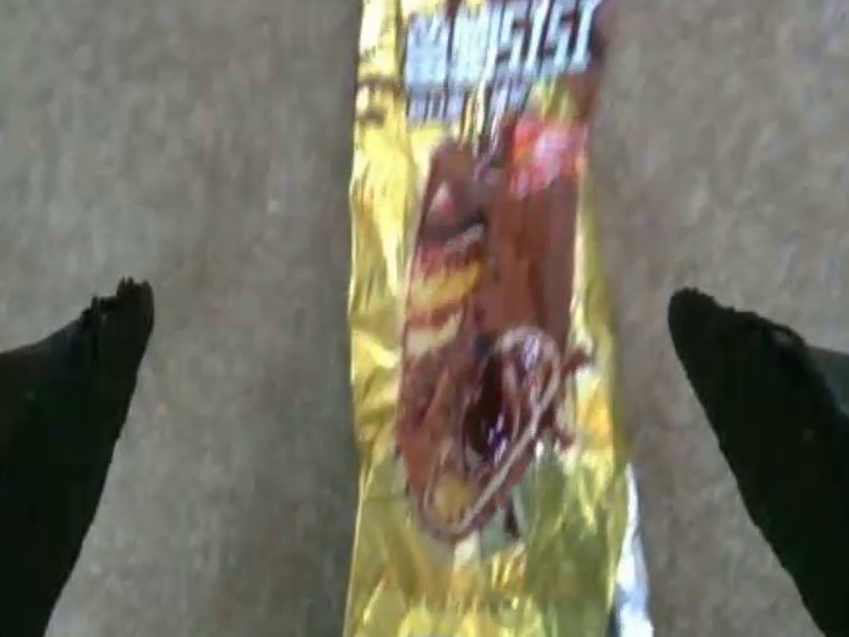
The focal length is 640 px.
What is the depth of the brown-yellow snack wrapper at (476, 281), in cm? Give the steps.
True size ≈ 7.0 cm
Endpoints: (349, 281), (605, 281)
Apparent size = 605 - 349 = 256 px
Depth = focal length · true size / apparent size = 640 · 7.0 / 256 = 17.5 cm
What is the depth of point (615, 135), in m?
0.194
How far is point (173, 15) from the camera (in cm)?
21.5
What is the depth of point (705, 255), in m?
0.183
